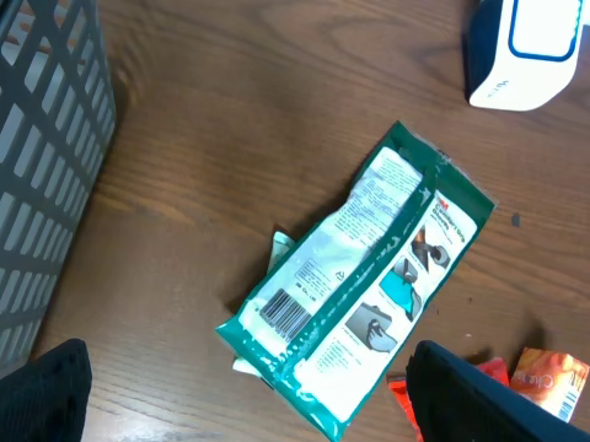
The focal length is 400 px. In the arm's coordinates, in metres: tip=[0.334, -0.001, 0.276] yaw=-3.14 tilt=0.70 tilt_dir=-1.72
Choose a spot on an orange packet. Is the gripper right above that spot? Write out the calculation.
Orange packet: pixel (551, 375)
Spot straight below the gripper: (205, 326)
Gap right in the picture ≈ 0.302 m
Gap up in the picture ≈ -0.038 m
Picture right, in the arm's axes = (cos(yaw), sin(yaw)) = (cos(-3.14), sin(-3.14)) = (-1.000, -0.002)
Picture up, in the arm's axes = (-sin(yaw), cos(yaw)) = (0.002, -1.000)
Move = gap right × picture right + gap up × picture up = 0.302 × (-1.000, -0.002) + (-0.038) × (0.002, -1.000) = (-0.302, 0.037) m
Goal = tip + move = (0.334, -0.001) + (-0.302, 0.037) = (0.032, 0.036) m
Length of the move = √((-0.302)² + 0.037²) = 0.304 m
Lined up (within 0.02 m)? 0.304 ≥ 0.02, so no
